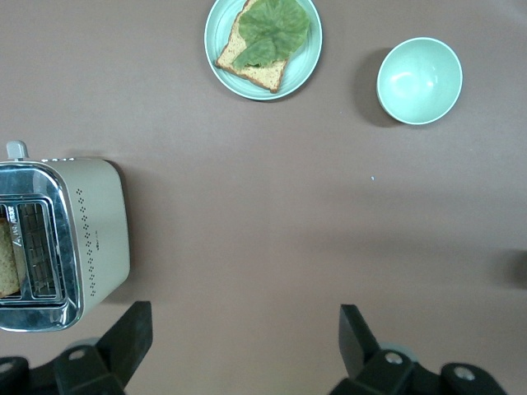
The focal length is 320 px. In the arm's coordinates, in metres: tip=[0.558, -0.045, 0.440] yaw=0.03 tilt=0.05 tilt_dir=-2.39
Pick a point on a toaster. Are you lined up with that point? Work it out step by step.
Toaster: at (62, 242)
Where the gripper would land: (269, 206)
Gap right in the image ≈ -0.294 m
Gap up in the image ≈ -0.028 m
Image right, in the arm's axes = (cos(yaw), sin(yaw)) = (cos(0.03), sin(0.03)) = (1.000, 0.030)
Image up, in the arm's axes = (-sin(yaw), cos(yaw)) = (-0.030, 1.000)
Move = gap right × image right + gap up × image up = -0.294 × (1.000, 0.030) + (-0.028) × (-0.030, 1.000) = (-0.293, -0.037) m
Goal = tip + move = (0.558, -0.045) + (-0.293, -0.037) = (0.265, -0.082) m
Length of the move = √((-0.293)² + (-0.037)²) = 0.295 m
Lined up (within 0.02 m)? 0.295 ≥ 0.02, so no
